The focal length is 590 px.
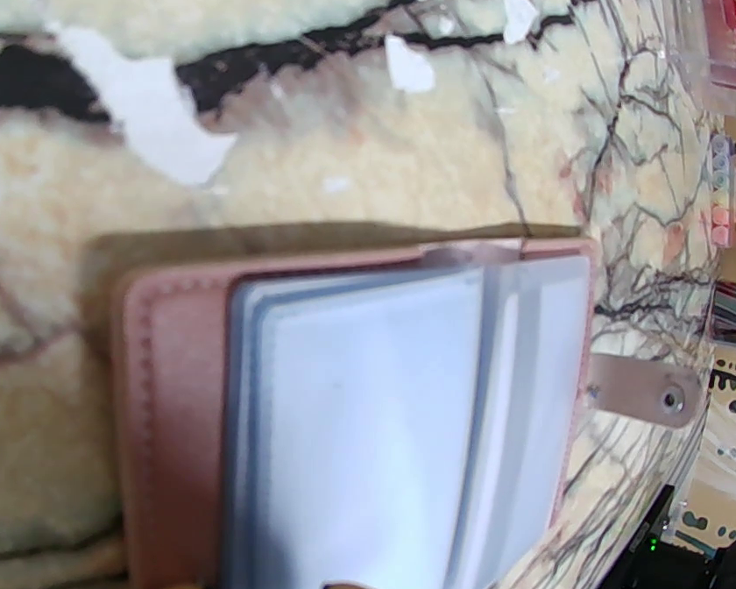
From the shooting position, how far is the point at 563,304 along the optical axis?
157 millimetres

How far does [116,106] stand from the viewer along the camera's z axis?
0.069 meters

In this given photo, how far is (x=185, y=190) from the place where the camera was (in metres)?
0.079

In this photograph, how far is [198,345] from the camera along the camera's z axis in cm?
7.8

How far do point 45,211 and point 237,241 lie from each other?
30 millimetres

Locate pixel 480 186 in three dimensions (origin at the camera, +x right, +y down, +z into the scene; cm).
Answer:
(2.7, -2.5, 13.5)

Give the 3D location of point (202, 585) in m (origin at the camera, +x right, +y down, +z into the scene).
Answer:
(-0.025, 0.047, 0.084)

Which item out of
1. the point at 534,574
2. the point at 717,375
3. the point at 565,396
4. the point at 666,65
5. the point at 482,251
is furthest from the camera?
the point at 717,375

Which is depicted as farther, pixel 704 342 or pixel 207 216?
pixel 704 342

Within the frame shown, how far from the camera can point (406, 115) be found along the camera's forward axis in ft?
0.367

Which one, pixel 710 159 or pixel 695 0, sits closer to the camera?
pixel 695 0

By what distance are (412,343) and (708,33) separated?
0.338 m

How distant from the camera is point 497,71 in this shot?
5.36 inches

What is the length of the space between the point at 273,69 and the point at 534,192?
0.304ft

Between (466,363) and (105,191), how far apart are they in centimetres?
8.1

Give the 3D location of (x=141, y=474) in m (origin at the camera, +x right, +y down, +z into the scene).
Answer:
(-0.031, 0.025, 0.074)

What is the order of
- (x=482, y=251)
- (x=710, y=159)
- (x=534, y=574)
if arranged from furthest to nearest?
(x=710, y=159)
(x=534, y=574)
(x=482, y=251)

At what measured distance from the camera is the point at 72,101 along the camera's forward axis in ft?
0.211

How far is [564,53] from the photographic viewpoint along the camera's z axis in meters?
0.167

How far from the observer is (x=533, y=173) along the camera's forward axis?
15.4 centimetres

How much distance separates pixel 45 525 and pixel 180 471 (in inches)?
0.86
